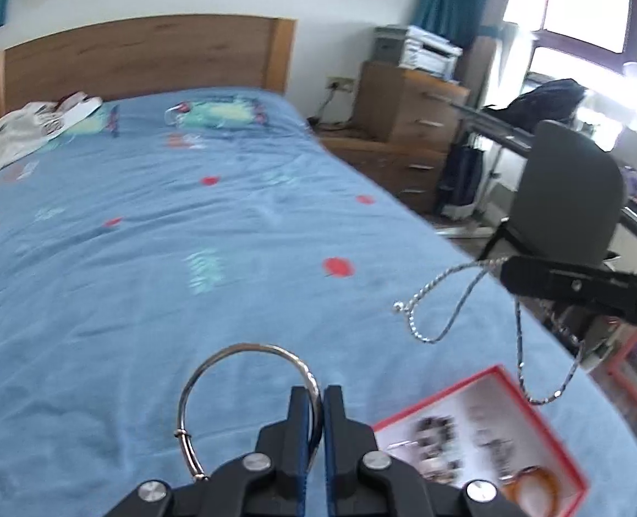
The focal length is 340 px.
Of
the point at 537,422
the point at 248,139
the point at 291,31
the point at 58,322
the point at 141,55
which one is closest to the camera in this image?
the point at 537,422

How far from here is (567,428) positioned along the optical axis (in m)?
0.311

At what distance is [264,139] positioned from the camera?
1.092m

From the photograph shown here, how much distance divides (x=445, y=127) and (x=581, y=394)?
170.6cm

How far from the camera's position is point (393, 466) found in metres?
0.071

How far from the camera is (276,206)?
0.672m

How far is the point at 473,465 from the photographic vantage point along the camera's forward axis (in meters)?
0.276

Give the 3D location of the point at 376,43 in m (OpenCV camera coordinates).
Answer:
(0.329, -1.266, 1.654)

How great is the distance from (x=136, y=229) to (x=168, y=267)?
0.135m

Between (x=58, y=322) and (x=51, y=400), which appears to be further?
(x=58, y=322)

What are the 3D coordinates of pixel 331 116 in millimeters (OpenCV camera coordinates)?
(79, -847, 1876)

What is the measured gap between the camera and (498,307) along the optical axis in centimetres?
51.0

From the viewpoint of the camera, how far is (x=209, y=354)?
342mm

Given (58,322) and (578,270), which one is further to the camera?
(58,322)

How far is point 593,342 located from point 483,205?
1.018 m

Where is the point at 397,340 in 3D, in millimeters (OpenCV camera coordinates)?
(101, 102, 411)

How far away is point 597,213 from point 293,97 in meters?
1.538

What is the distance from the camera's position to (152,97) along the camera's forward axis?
1.137m

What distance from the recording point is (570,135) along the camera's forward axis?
76.8cm

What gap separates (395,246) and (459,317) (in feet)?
0.635

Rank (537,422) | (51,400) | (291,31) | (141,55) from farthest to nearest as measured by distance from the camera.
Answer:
(291,31)
(141,55)
(537,422)
(51,400)

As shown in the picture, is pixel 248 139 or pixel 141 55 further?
pixel 141 55

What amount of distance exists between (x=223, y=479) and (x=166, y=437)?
0.806ft
